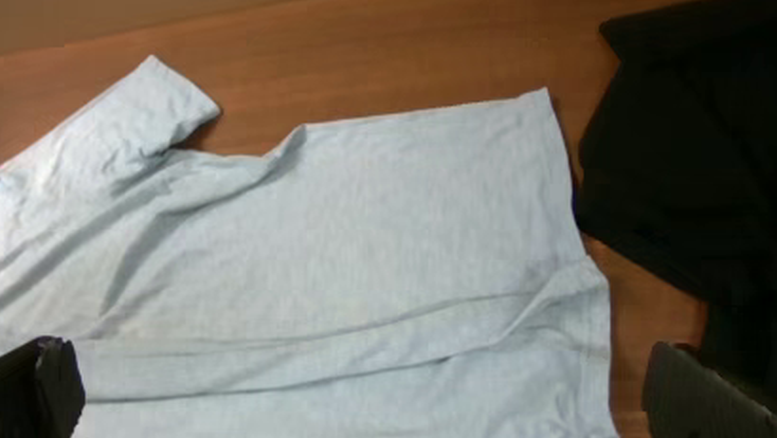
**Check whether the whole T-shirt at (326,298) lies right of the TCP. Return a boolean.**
false

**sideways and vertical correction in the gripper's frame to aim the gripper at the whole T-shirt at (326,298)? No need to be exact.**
30 millimetres to the left, 245 millimetres down

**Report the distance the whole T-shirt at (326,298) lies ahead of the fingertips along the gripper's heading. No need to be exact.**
about 324 millimetres

